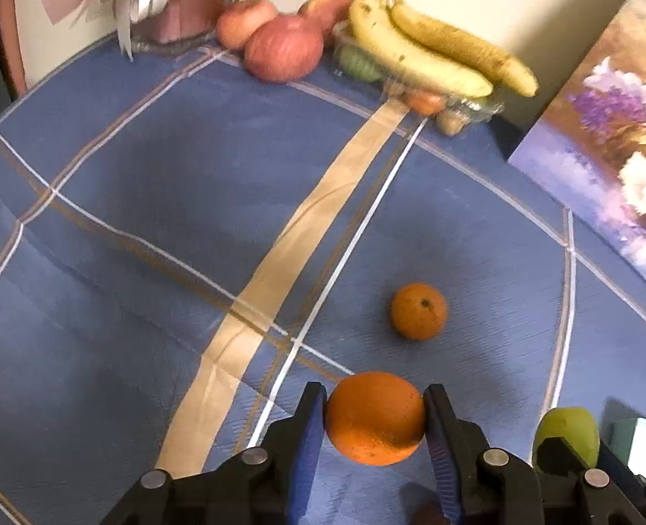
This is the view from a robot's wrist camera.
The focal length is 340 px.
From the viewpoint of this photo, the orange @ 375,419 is 3.8 inches away.
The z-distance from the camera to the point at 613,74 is 8.2 inches.
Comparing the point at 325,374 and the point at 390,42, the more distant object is the point at 390,42.
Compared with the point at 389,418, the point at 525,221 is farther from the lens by 7.6 inches.
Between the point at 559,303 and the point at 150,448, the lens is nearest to the point at 150,448.
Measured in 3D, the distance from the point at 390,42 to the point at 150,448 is 14.7 inches.
